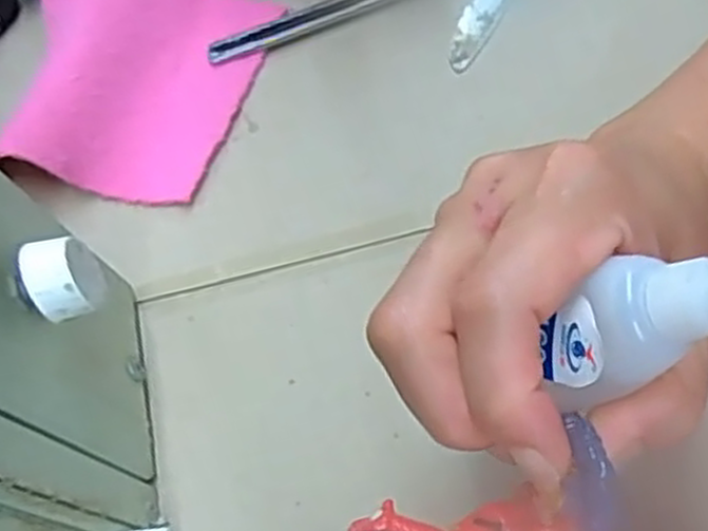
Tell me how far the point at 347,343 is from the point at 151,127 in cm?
14.0

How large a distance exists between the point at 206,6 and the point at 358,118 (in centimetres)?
9.1

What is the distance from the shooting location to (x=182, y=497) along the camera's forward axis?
1.048 feet

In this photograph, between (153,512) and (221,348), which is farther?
(221,348)

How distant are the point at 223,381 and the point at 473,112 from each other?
158mm

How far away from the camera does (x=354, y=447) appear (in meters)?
0.307

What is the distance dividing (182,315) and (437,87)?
149 millimetres

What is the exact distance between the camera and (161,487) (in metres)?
0.325

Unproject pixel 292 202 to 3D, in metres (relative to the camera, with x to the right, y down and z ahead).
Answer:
(-0.024, -0.026, 0.372)

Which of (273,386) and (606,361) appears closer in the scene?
(606,361)

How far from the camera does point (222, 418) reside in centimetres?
33.0

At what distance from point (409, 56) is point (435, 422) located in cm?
25.0

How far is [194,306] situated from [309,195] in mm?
67

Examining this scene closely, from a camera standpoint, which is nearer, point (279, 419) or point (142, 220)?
point (279, 419)

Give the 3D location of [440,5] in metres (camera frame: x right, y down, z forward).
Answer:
(0.042, -0.119, 0.405)

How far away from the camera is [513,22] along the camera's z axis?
1.286ft

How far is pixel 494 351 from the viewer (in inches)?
6.64

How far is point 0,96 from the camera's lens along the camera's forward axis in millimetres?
451

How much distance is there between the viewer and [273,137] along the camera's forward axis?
0.394 meters

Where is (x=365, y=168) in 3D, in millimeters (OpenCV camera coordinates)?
(7, -41, 376)

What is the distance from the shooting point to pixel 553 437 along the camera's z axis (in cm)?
16.8

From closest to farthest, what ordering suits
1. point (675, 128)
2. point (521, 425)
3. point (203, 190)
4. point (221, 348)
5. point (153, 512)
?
point (521, 425)
point (675, 128)
point (153, 512)
point (221, 348)
point (203, 190)

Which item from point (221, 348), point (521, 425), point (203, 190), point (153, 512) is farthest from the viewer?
point (203, 190)
